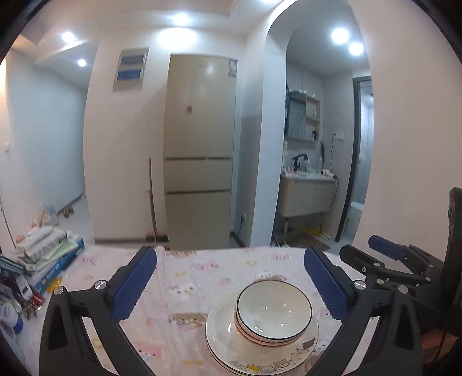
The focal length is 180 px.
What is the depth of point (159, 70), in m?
1.324
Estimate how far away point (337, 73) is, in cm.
161.7
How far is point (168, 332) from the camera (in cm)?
25.4
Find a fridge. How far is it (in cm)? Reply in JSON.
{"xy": [201, 84], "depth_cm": 107.6}
